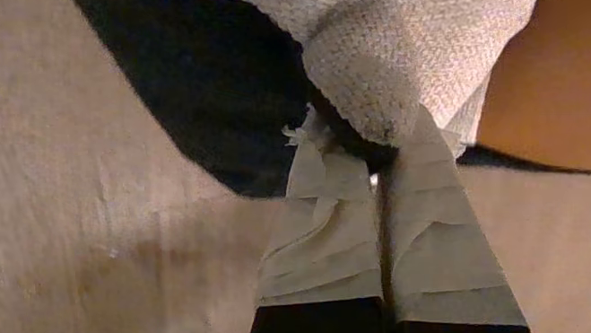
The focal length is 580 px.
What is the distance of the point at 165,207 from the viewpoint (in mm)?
448

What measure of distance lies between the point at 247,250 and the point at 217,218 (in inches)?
1.97

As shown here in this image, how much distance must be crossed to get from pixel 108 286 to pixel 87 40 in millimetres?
187

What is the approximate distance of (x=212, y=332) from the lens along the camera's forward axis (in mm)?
523

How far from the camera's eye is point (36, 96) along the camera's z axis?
0.364m

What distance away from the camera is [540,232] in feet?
2.728

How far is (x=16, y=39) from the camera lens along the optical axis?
345mm

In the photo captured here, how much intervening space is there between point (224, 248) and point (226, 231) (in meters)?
0.016

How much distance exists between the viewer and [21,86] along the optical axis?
35.7 cm

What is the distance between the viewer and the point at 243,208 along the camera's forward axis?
494mm

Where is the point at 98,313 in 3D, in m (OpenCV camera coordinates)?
(-0.148, 0.110, 0.449)

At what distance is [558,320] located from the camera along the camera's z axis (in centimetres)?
98.4

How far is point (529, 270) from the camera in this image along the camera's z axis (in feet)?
2.801

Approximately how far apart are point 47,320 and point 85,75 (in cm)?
18.1

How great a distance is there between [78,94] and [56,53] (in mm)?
30

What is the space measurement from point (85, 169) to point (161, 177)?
0.057 meters

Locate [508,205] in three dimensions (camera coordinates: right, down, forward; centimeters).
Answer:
(27.4, 4.9, 74.6)

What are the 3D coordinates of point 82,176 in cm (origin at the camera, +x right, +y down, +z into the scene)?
(-14.5, 0.6, 40.1)
